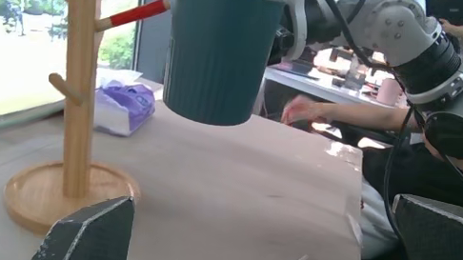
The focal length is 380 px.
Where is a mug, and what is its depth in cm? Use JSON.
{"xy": [221, 48], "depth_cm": 28.2}
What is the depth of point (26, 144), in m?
0.440
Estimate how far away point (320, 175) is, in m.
0.570
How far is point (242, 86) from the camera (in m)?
0.302
